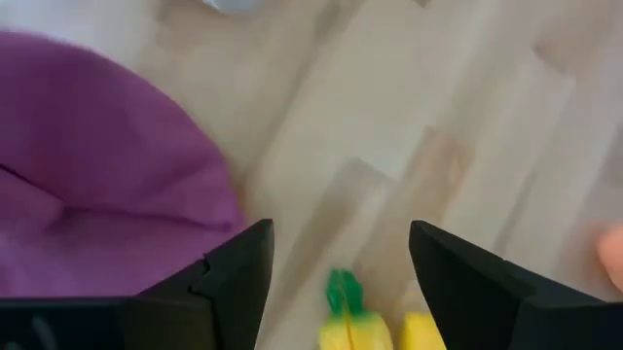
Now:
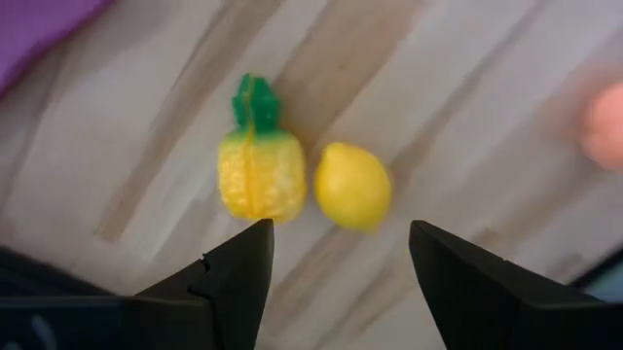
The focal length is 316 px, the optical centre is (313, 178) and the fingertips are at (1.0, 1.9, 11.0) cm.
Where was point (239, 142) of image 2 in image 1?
[341, 327]
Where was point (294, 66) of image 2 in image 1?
[365, 255]
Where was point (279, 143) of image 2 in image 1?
[372, 323]
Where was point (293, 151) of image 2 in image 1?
[382, 327]
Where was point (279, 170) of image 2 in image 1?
[377, 347]
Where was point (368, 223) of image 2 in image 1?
out of view
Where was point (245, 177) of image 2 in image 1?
out of view
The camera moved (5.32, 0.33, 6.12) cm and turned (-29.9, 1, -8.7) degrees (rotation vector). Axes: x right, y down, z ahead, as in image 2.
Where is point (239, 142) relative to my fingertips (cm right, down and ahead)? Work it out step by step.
In image 1: (341, 327)
Lens distortion: small
Corrected for the turn = (341, 327) rotated by (29.9, -1, 8.7) degrees = (324, 155)
Parallax in x = 324 − 239 = 85 px
Pixels from centre = 324 − 313 = 11 px
Depth = (focal length × move right − pixels from centre × move ahead) ÷ parallax = (316 × 5.32 − 11 × 6.12) ÷ 85 = (1681.12 − 67.32) ÷ 85 = 1613.8 ÷ 85 = 19.0 cm
Right of the camera = (x − centre x) × depth ÷ focal length = (239 − 313) × 19.0 ÷ 316 = -4.4 cm
Down from the camera = (y − centre y) × depth ÷ focal length = (142 − 178) × 19.0 ÷ 316 = -2.2 cm
Offset = (right, down, depth) − fingertips = (-4.4, -2.2, 19.0) − (1.0, 1.9, 11.0) = (-5.4, -4.1, 8.0) cm
If I closed now, would that point be between the fingertips? no
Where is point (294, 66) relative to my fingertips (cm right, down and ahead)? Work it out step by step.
In image 1: (365, 255)
Lens distortion: small
Corrected for the turn = (365, 255) rotated by (29.9, -1, 8.7) degrees = (360, 94)
Parallax in x = 360 − 294 = 66 px
Pixels from centre = 360 − 313 = 47 px
Depth = (focal length × move right − pixels from centre × move ahead) ÷ parallax = (316 × 5.32 − 47 × 6.12) ÷ 66 = (1681.12 − 287.64) ÷ 66 = 1393.48 ÷ 66 = 21.1 cm
Right of the camera = (x − centre x) × depth ÷ focal length = (294 − 313) × 21.1 ÷ 316 = -1.3 cm
Down from the camera = (y − centre y) × depth ÷ focal length = (66 − 178) × 21.1 ÷ 316 = -7.5 cm
Offset = (right, down, depth) − fingertips = (-1.3, -7.5, 21.1) − (1.0, 1.9, 11.0) = (-2.3, -9.4, 10.1) cm
If I closed now, would that point be between the fingertips? no
